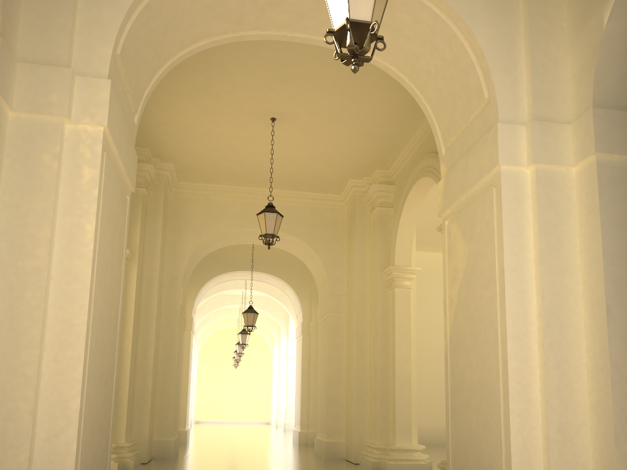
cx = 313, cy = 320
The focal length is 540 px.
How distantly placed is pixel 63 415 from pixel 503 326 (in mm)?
3809

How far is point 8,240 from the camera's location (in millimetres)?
4165

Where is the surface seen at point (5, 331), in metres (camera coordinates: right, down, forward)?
(-2.33, 0.08, 4.06)

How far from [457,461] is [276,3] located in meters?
5.33

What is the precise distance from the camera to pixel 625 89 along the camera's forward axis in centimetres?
495

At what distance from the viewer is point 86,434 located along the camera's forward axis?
173 inches

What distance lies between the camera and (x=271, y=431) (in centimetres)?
2548

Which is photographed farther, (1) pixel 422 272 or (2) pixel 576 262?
(1) pixel 422 272

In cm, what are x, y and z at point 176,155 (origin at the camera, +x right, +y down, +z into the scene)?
(-297, -360, 1166)

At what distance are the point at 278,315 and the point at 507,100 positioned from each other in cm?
2212

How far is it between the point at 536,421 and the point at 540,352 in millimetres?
624

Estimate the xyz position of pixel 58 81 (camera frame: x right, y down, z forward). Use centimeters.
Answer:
(-208, -195, 438)

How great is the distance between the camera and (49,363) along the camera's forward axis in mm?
4173

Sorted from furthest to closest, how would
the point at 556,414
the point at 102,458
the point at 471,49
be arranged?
1. the point at 471,49
2. the point at 102,458
3. the point at 556,414

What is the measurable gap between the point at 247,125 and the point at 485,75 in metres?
5.99

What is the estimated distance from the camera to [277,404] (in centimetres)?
3008

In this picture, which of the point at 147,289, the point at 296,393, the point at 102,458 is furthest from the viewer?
the point at 296,393

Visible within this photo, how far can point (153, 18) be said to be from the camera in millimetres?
5205

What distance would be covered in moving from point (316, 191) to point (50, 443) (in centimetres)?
1053

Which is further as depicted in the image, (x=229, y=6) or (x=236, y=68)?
(x=236, y=68)

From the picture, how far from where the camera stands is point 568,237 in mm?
4993

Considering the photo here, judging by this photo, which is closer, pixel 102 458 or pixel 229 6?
pixel 102 458

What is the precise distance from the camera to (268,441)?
18.5 m
